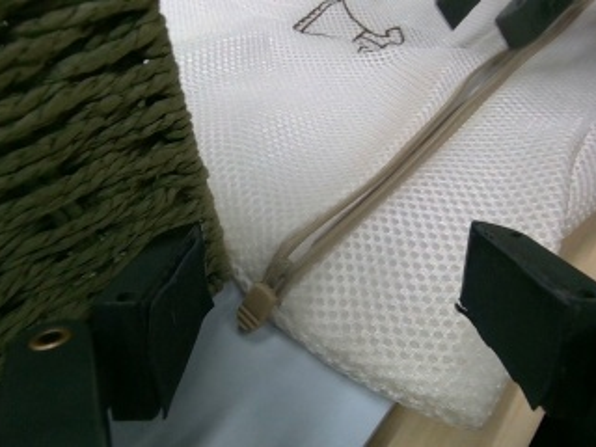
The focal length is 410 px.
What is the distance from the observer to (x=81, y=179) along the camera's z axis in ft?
0.273

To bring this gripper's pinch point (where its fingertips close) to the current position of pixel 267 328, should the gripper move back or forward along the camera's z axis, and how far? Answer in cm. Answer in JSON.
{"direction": "forward", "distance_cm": 3.0}

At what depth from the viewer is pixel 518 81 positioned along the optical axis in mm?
232

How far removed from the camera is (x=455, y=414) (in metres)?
0.121

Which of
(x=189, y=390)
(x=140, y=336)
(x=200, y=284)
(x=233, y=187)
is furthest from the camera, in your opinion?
(x=233, y=187)

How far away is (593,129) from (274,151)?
0.157 m

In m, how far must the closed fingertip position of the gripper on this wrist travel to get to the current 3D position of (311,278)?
0.040

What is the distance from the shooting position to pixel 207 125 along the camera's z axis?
0.205m

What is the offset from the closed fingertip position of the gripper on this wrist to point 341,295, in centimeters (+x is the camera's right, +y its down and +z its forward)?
(0.7, 1.8, 3.2)

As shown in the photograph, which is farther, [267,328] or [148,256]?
[267,328]

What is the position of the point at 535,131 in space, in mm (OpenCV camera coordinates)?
(117, -46, 199)

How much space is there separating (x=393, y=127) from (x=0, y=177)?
6.75 inches

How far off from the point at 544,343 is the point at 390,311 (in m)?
0.073

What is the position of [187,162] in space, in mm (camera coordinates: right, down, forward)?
(-28, -16, 104)

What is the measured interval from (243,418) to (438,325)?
7.1cm

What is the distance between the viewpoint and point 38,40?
6.4cm

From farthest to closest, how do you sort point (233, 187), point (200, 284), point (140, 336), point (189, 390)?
1. point (233, 187)
2. point (189, 390)
3. point (200, 284)
4. point (140, 336)

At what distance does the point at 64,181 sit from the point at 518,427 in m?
0.144

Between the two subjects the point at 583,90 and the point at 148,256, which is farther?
the point at 583,90

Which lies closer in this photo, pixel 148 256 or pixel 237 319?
pixel 148 256

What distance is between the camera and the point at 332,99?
22.2 centimetres

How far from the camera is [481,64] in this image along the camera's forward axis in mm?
239

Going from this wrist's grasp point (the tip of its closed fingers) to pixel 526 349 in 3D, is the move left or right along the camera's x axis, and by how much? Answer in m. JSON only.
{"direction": "right", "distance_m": 0.033}

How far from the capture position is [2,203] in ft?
0.246

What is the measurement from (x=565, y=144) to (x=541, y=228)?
2.36 inches

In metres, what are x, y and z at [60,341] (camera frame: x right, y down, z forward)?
(-0.038, 0.019, 0.064)

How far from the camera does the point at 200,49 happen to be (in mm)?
256
